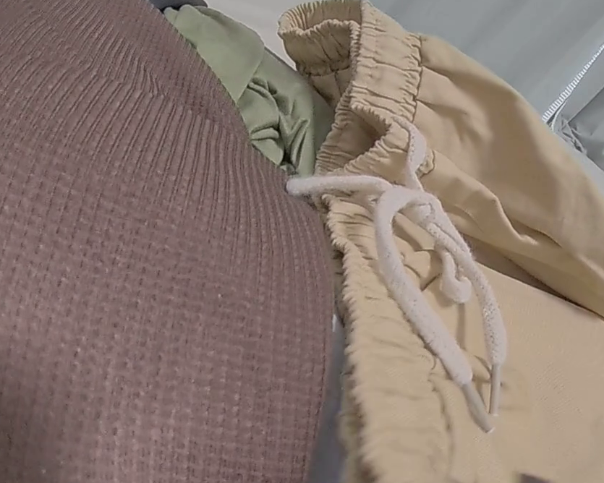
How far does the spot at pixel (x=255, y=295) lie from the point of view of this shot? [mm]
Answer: 83 millimeters
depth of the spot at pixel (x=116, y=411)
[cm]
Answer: 6 centimeters
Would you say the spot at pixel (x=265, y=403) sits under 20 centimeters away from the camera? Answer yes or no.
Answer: yes
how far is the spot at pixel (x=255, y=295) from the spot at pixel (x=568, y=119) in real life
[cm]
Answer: 148 centimeters
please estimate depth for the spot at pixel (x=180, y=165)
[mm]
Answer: 94 millimeters
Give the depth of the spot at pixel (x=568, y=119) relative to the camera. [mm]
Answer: 1108 millimeters
